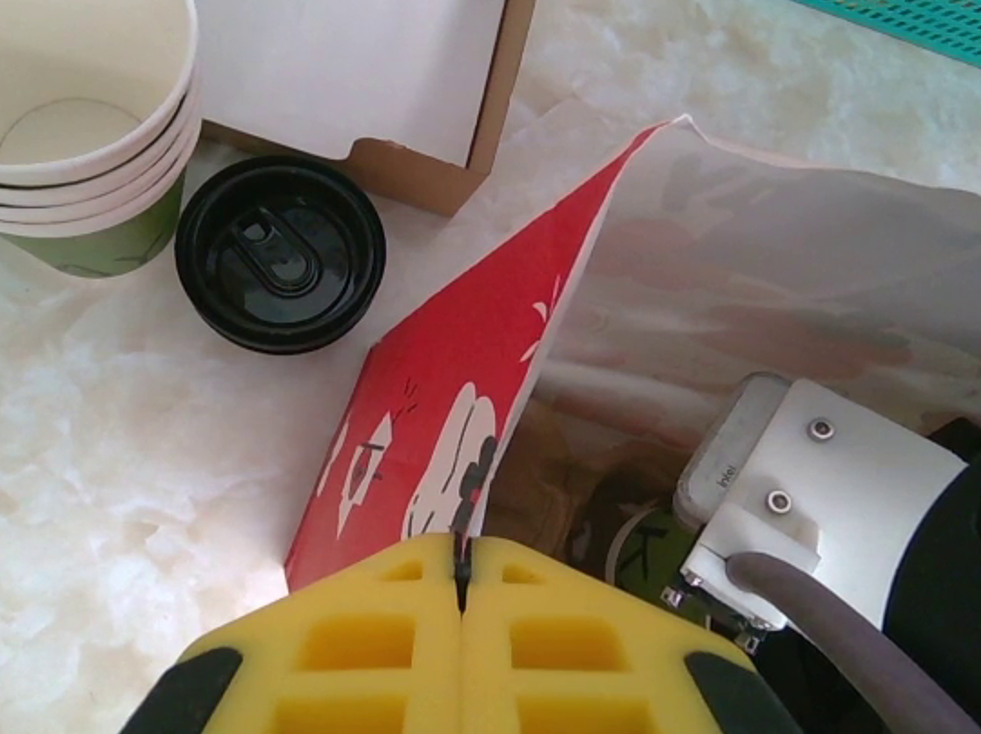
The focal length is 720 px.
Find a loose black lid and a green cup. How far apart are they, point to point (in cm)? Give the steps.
Loose black lid: pixel (280, 254), depth ≈ 32.7 cm
Green cup: pixel (631, 550), depth ≈ 29.8 cm
Difference across the image ≈ 19.9 cm
Depth difference = 32.7 - 29.8 = 2.9 cm
Total distance = sqrt(difference across the image^2 + depth difference^2) = sqrt(19.9^2 + 2.9^2) = 20.1 cm
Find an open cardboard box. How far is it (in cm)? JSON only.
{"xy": [345, 20], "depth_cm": 37.1}
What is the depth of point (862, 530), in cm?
15.1
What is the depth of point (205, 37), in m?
0.346
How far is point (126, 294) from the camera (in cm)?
32.1
